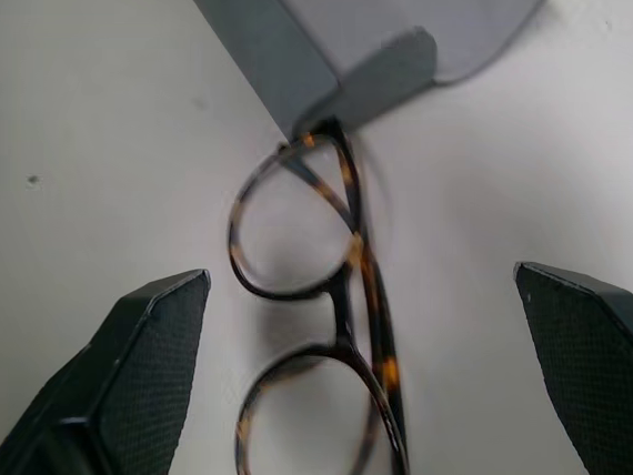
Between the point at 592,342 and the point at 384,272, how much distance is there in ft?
0.213

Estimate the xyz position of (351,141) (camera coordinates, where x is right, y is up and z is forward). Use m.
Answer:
(0.012, 0.032, 0.147)

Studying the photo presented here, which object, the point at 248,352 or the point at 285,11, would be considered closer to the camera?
the point at 248,352

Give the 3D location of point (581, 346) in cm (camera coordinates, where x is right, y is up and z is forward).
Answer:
(4.6, -1.9, 7.5)

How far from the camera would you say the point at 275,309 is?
0.419ft

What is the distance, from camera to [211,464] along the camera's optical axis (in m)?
0.114

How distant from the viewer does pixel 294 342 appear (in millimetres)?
124

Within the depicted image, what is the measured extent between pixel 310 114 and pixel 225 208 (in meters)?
0.043

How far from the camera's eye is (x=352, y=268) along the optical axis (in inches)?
5.17

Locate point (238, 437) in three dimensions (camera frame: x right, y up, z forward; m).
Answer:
(-0.021, -0.054, 0.116)

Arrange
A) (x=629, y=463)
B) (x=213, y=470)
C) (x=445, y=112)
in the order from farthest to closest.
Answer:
(x=445, y=112) → (x=213, y=470) → (x=629, y=463)

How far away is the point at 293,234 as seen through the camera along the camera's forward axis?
0.135 m

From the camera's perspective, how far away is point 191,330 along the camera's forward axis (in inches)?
3.48

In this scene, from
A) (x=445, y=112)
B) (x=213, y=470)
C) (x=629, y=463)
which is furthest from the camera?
(x=445, y=112)

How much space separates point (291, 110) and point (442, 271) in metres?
0.073

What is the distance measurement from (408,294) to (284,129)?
68mm

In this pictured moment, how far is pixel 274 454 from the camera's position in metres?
0.115

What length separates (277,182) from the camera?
0.142m

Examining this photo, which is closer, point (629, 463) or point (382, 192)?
point (629, 463)

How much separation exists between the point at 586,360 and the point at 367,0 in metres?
0.146

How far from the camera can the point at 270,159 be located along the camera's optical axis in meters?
0.145
